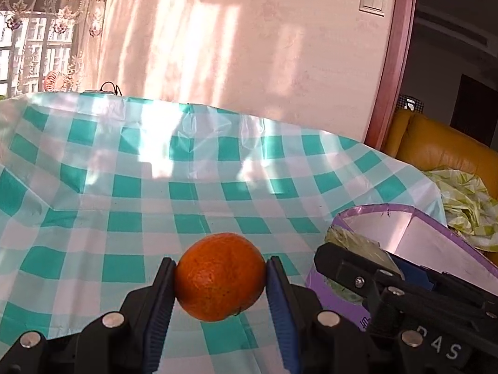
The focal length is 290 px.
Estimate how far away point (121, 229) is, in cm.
43.0
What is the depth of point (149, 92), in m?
1.042
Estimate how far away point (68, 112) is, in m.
0.533
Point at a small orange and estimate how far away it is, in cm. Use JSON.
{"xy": [219, 274], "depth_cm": 10.2}
